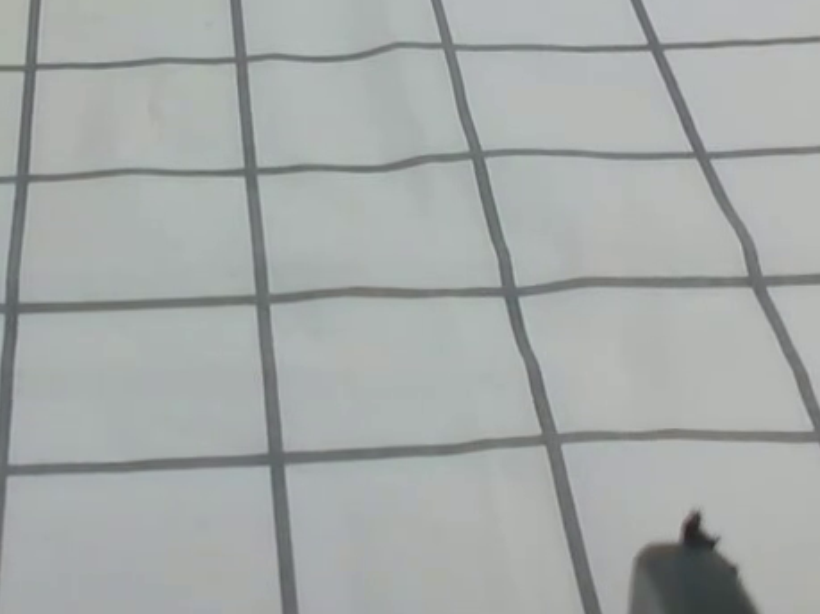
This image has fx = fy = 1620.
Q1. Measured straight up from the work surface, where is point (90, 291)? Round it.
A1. Relative to the work surface, the height of point (90, 291) is 0 cm.

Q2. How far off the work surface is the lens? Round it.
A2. The lens's height over the work surface is 22 cm.

